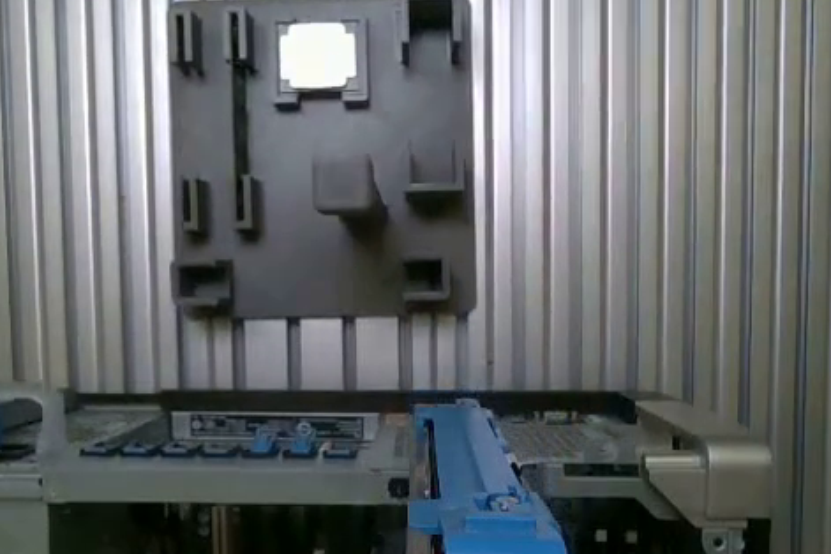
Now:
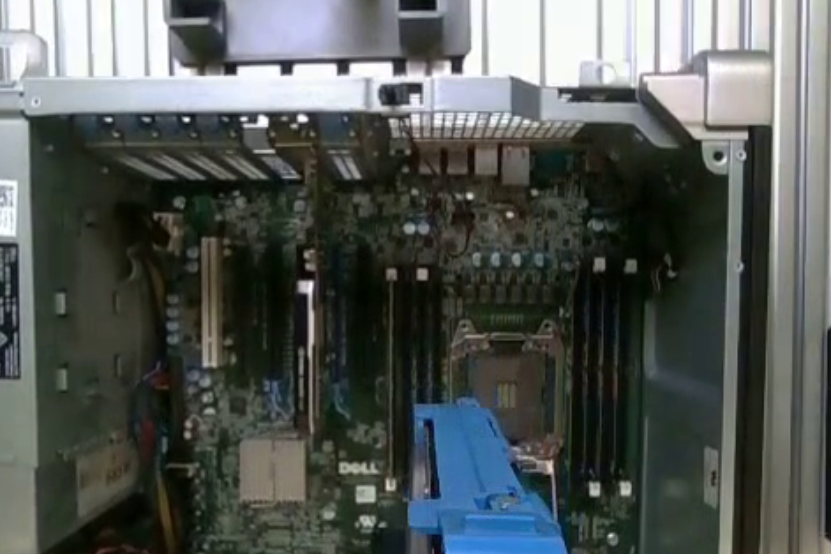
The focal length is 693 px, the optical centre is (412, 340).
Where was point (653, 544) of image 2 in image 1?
out of view
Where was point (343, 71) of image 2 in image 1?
[349, 326]
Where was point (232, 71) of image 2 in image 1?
[239, 325]
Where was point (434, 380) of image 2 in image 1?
out of view
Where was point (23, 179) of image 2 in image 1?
out of view
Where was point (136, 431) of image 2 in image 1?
out of view
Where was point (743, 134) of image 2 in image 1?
[743, 522]
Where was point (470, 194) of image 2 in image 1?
hidden
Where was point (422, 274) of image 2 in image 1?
hidden
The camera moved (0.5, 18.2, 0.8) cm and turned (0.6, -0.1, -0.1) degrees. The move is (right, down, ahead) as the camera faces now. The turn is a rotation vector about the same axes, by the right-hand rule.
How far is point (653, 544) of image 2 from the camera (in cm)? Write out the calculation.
Same point in image 1: out of view, so can't triangulate
Depth by eye ~ 44.8 cm
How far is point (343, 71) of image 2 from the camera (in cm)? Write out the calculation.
Same point in image 1: (349, 326)
Lens distortion: small
Without the rotation = (349, 326) rotated by (-0.6, 0.1, 0.1) degrees = (350, 333)
Disparity in y = 333 - 71 = 262 px
Pixels from centre = 333 - 340 = -7 px
Depth = (focal length * move down - pixels from centre * move ahead) / disparity = (693 * 18.2 - (-7) * 0.8) / 262 = (12612.6 - (-5.6)) / 262 = 12618.2 / 262 = 48.2 cm
